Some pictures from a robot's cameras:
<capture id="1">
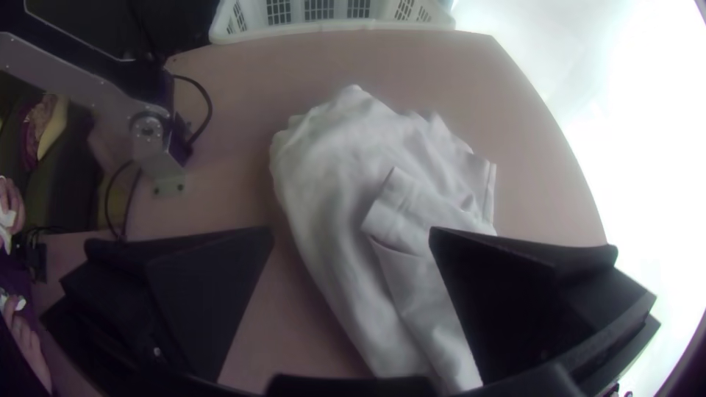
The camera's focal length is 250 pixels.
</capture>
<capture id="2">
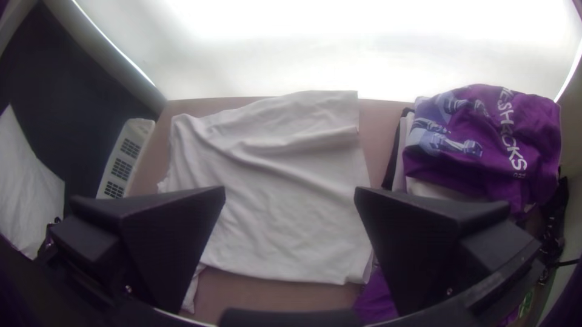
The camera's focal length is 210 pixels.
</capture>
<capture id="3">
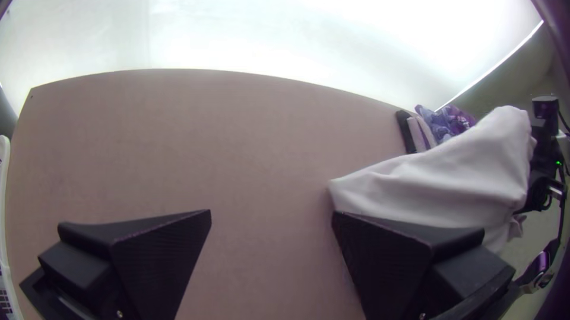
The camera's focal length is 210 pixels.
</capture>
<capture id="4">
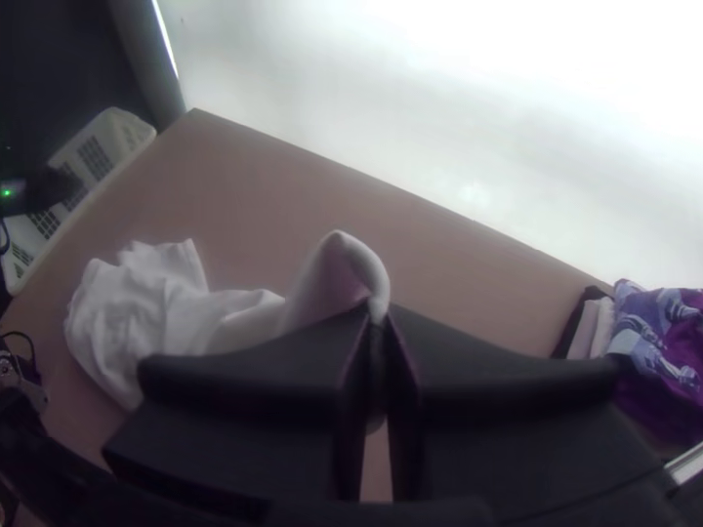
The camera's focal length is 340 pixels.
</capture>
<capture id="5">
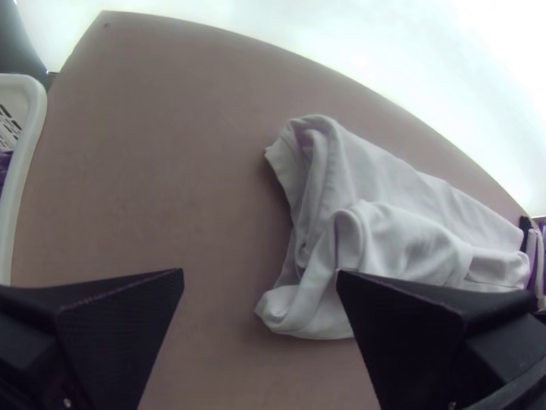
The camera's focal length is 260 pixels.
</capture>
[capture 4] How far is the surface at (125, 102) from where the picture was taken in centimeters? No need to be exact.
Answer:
125 centimetres.
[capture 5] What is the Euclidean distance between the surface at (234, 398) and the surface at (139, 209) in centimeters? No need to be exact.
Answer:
20 centimetres.
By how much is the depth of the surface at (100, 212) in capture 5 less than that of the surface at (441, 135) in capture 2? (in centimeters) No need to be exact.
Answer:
4 centimetres.
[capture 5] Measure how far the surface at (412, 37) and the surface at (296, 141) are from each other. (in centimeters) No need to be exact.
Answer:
29 centimetres.
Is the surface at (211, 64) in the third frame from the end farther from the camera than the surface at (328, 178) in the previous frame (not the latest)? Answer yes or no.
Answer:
No.
